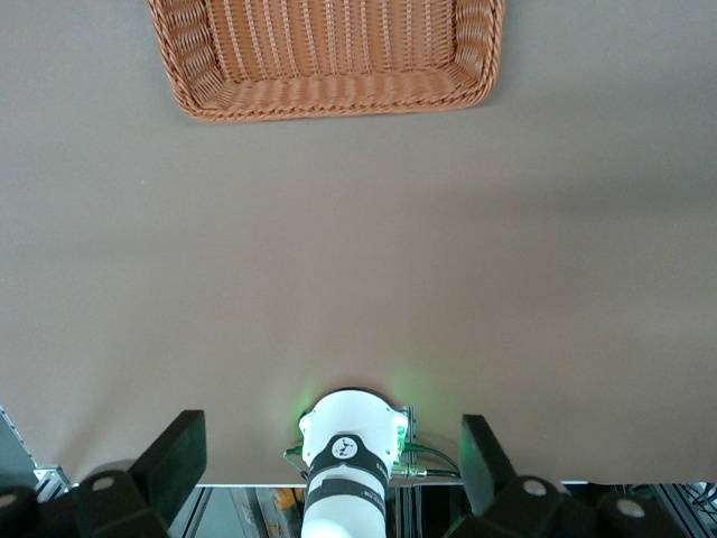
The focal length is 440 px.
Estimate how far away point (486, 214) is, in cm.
57.6
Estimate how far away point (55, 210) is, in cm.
60.0
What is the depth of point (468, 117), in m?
0.52
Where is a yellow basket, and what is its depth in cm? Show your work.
Location: (244, 61)
Endpoints: (163, 61), (499, 61)
Apparent span = 499 - 163 = 336 px
True span ≈ 34.6 cm
Depth = focal length · true span / apparent span = 440 · 34.6 / 336 = 45.3 cm
